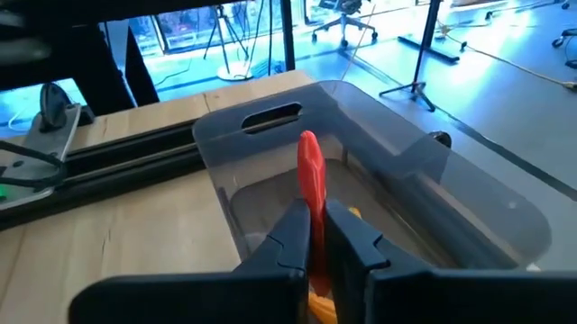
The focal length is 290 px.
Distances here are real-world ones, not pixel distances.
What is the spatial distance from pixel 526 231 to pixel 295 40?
3282 mm

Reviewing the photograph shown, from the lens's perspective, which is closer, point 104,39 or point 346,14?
point 104,39

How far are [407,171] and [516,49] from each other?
3185mm

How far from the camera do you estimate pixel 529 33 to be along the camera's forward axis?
2831 mm

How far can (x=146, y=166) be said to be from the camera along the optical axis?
0.284 meters

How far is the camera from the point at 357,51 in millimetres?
2814

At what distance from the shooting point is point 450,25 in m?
3.127

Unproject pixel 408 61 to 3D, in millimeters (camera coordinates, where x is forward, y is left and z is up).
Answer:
(2564, -1004, 897)

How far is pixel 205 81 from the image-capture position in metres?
2.360

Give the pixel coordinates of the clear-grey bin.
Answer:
[424,193]

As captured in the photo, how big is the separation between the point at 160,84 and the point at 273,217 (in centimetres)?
249.4

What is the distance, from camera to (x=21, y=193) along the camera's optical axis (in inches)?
10.02

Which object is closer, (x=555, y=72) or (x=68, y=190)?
(x=68, y=190)

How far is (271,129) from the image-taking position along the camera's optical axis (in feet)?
0.868

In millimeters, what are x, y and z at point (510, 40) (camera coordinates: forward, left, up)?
(2747, -2046, 1163)

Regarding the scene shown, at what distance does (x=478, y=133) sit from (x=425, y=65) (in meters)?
1.015

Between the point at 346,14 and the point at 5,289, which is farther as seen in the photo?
the point at 346,14

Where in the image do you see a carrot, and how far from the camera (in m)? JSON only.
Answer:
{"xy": [311, 184], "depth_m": 0.104}

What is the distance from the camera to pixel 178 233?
9.51 inches
